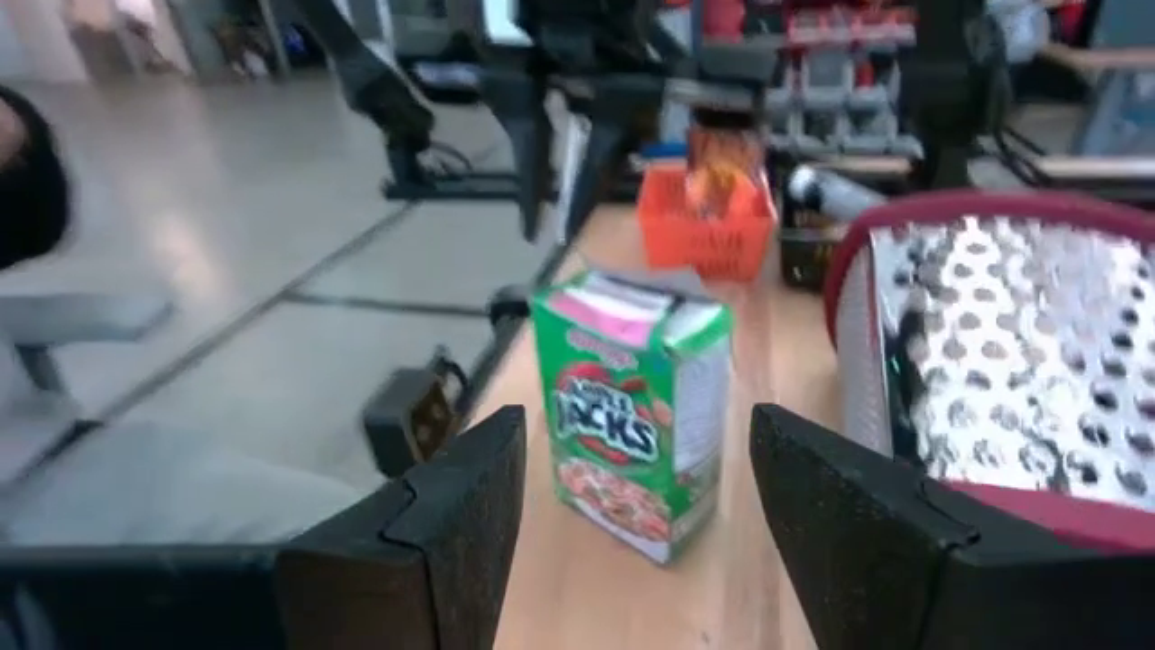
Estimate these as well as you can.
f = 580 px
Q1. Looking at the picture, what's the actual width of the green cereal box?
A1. 8.1 cm

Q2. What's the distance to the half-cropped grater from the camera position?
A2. 22.7 cm

